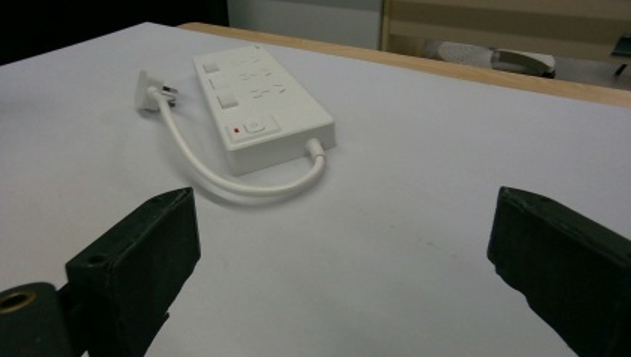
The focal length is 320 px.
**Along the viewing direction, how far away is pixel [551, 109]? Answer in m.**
about 0.296 meters

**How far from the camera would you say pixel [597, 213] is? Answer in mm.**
about 198 millimeters

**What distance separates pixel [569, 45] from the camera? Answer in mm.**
about 1119 millimeters

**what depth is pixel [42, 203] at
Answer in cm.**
about 23.3 centimeters

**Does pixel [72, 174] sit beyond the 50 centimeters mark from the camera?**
nope

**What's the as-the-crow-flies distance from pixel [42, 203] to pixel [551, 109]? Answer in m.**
about 0.429 meters

